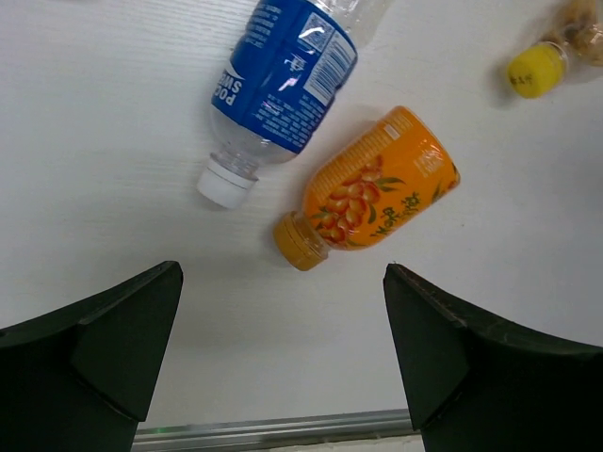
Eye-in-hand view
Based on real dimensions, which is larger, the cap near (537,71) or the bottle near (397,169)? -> bottle
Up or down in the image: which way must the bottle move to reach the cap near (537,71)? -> up
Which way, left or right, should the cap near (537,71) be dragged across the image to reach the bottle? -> left
